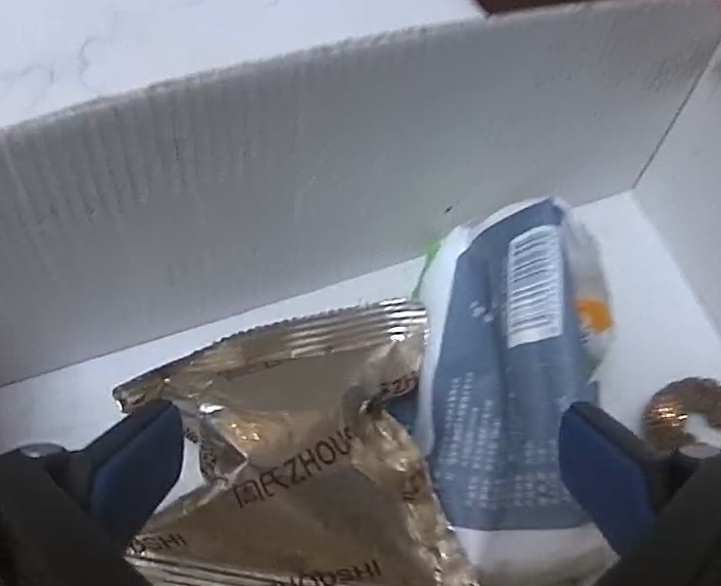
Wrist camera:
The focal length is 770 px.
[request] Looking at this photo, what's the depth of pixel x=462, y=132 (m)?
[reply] about 0.219 metres
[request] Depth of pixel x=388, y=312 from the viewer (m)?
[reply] about 0.231 metres
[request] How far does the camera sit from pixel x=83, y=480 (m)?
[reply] about 0.104 metres
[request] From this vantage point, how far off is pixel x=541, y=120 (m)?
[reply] about 0.231 metres
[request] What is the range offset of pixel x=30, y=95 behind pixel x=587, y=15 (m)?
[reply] about 0.097 metres
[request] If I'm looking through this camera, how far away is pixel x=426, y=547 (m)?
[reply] about 0.194 metres
